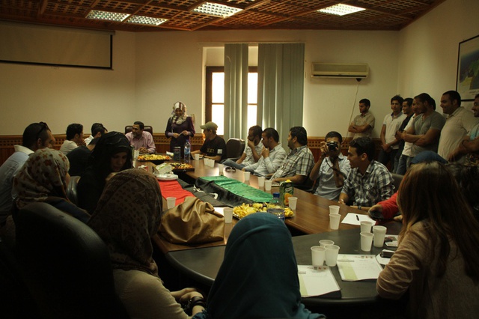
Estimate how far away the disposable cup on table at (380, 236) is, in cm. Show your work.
Edge pixels: (380, 225), (377, 248)
Physical size ≈ 11.4 cm
Size in pixels = √((380 − 377)² + (248 − 225)²) = 23 px
Focal length ≈ 410 px
Depth = focal length × physical size / size in pixels = 410 × 11.4 / 23 = 203.2 cm
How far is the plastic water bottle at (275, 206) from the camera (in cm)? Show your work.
Edge pixels: (279, 193), (279, 218)
Physical size ≈ 15.2 cm
Size in pixels = 218 − 193 = 25 px
Depth = focal length × physical size / size in pixels = 410 × 15.2 / 25 = 249.3 cm
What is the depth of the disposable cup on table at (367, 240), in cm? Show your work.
Edge pixels: (366, 232), (366, 252)
Physical size ≈ 9.7 cm
Size in pixels = 252 − 232 = 20 px
Depth = focal length × physical size / size in pixels = 410 × 9.7 / 20 = 198.8 cm
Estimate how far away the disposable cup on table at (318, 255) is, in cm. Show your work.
Edge pixels: (317, 245), (317, 267)
Physical size ≈ 9.4 cm
Size in pixels = 267 − 245 = 22 px
Depth = focal length × physical size / size in pixels = 410 × 9.4 / 22 = 175.2 cm
